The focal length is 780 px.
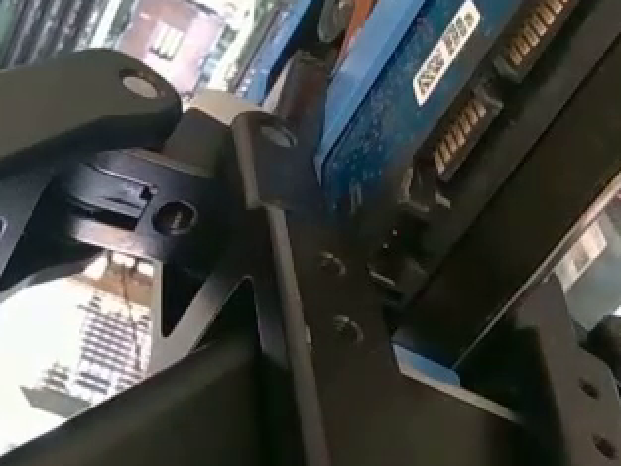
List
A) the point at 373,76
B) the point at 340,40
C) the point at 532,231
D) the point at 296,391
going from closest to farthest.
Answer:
1. the point at 296,391
2. the point at 532,231
3. the point at 373,76
4. the point at 340,40

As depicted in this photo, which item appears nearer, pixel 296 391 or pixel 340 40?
pixel 296 391

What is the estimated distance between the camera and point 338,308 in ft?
0.275

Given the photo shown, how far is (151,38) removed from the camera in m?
0.450

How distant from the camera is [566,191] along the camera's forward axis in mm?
92

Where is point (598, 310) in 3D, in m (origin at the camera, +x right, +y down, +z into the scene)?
(0.144, 0.039, 0.387)

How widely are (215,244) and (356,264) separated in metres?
0.024

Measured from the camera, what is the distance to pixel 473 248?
10.0cm

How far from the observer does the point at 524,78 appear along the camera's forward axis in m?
0.090

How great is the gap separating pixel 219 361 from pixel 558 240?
4.4 centimetres

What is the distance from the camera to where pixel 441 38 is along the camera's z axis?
0.105 meters

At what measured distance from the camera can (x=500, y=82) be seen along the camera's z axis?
93mm

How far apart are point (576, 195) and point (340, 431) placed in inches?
1.69

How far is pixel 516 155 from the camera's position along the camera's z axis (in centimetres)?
9.2

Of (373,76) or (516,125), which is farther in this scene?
(373,76)

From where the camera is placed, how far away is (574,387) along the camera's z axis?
93mm

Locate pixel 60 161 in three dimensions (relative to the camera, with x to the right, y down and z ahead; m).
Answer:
(-0.028, -0.008, 0.089)

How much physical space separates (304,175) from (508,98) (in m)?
0.029

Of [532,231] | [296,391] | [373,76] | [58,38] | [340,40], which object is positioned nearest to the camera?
[296,391]

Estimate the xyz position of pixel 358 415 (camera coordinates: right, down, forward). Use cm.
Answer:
(0.4, 1.6, 7.2)
